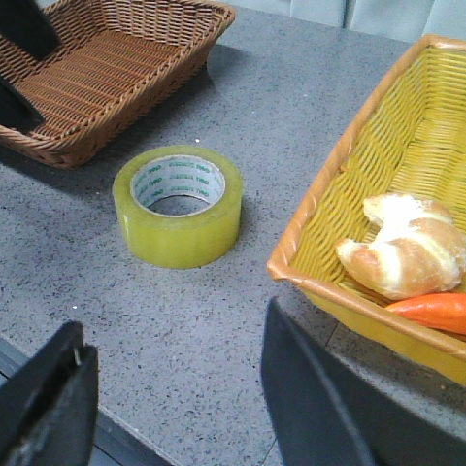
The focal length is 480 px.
The tape near (177, 242) closer than 21 centimeters to the fingertips? No.
From the wrist camera view, how far is the croissant near (418, 254) from the fingertips (centimeters)? Answer in a sentence. The distance from the fingertips to the croissant near (418, 254) is 27.0 centimeters.
Depth reading at the carrot near (445, 311) (centimeters)? Answer in a sentence. Seen from the camera, the carrot near (445, 311) lies at a depth of 31.5 centimeters.
To grab the carrot near (445, 311), do I steer left or right? Answer in a sentence. Relative to my fingers, the carrot near (445, 311) is on my right.
